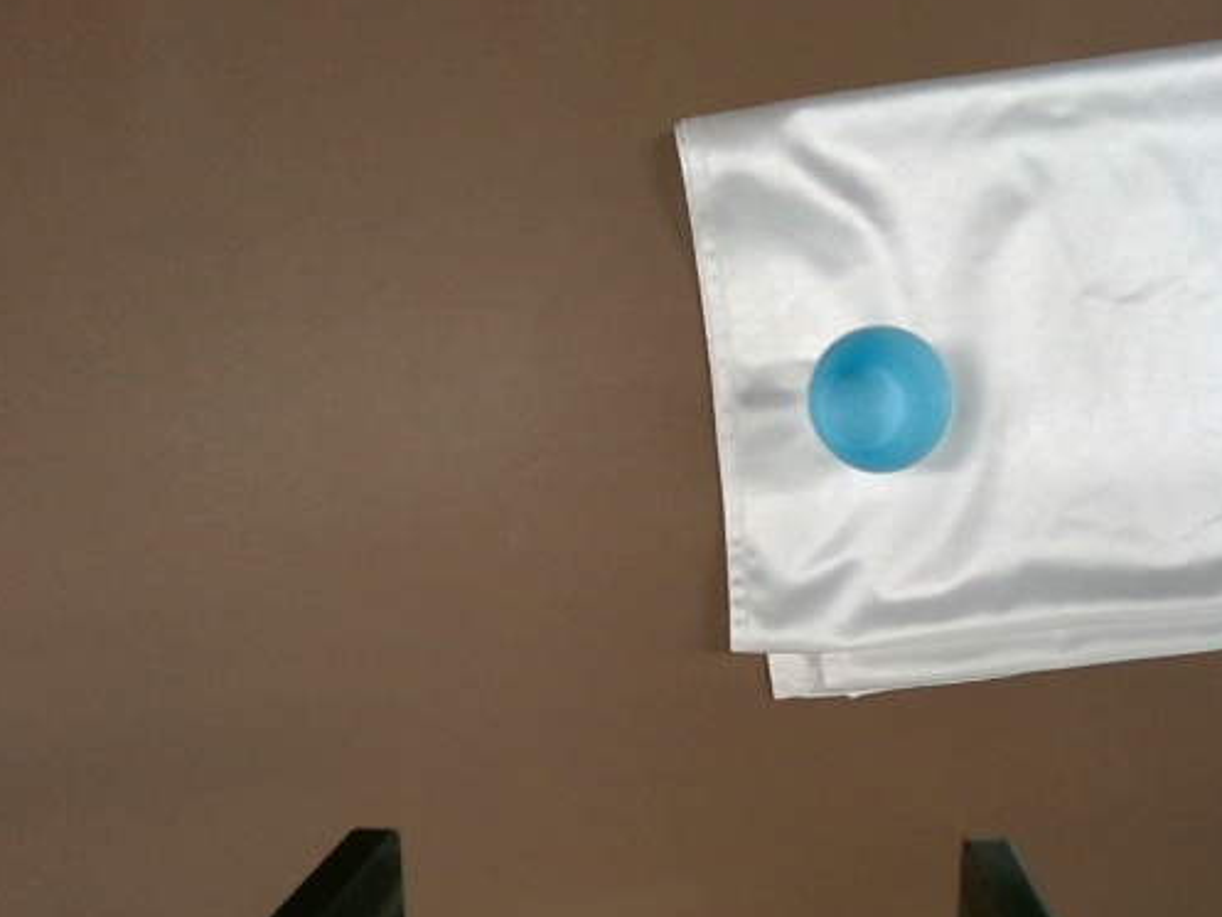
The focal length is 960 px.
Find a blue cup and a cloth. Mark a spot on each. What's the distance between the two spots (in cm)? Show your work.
Blue cup: pixel (879, 399), depth ≈ 47.9 cm
Cloth: pixel (1213, 279), depth ≈ 55.8 cm
Offset in the image plane ≈ 22.4 cm
Depth offset = 55.8 − 47.9 = 7.9 cm
Total distance = √(offset in the image plane² + depth offset²) = √(22.4² + 7.9²) = 23.8 cm
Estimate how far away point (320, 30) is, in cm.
55.6
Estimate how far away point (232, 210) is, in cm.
56.7
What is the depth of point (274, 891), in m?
0.608
